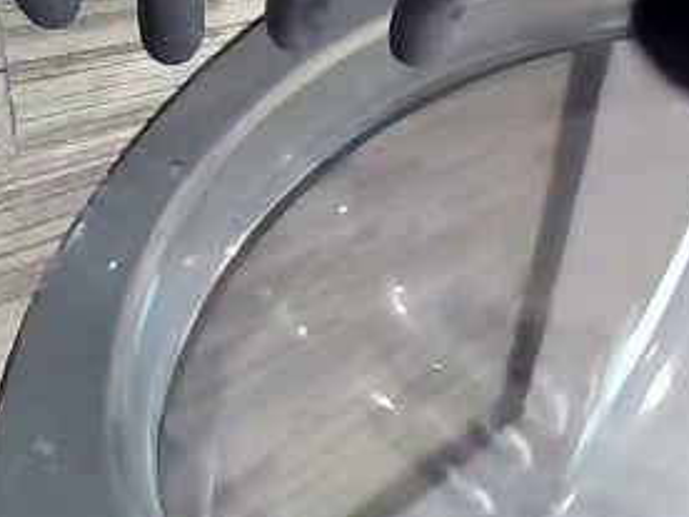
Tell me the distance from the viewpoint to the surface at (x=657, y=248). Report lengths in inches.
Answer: 9.9
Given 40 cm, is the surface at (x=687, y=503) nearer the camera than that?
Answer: yes
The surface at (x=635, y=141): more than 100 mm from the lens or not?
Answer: yes
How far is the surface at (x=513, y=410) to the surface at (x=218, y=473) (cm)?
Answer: 11.9
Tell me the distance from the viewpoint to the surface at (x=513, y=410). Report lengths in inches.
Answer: 10.5
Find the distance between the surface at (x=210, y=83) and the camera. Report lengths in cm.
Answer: 21.6
